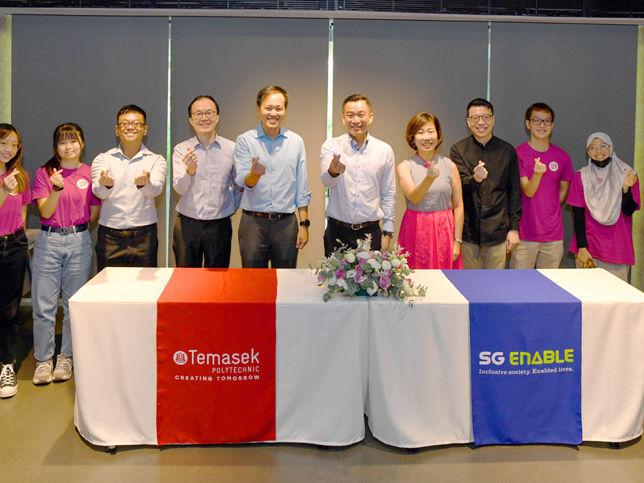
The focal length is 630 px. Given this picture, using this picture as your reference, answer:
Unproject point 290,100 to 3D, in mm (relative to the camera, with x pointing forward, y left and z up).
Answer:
(5683, 288, 1280)

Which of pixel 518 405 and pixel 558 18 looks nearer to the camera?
pixel 518 405

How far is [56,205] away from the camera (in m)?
4.19

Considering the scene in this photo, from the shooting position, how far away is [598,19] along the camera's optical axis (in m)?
5.53

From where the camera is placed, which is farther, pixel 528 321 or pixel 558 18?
pixel 558 18

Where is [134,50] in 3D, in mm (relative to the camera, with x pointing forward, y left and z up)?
(5582, 1681, 1714)

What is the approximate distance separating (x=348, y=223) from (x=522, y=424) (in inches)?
71.3

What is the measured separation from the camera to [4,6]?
523cm

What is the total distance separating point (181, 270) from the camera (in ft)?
12.6

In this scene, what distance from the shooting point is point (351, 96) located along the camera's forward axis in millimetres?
4466

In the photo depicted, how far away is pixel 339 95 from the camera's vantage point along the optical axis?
567 cm

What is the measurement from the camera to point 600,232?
201 inches

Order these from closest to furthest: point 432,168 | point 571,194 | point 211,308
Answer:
1. point 211,308
2. point 432,168
3. point 571,194

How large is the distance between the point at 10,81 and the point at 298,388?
163 inches

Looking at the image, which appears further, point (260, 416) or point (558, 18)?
point (558, 18)

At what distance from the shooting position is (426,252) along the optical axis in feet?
14.8

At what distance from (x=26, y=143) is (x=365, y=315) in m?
3.92

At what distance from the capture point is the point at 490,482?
310 cm

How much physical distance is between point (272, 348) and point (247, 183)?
140cm

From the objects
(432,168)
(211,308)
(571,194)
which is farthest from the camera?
(571,194)

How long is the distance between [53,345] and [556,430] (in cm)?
331

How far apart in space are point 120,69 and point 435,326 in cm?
387

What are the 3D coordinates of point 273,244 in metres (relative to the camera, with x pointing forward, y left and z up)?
(4.46, 0.34, -0.02)
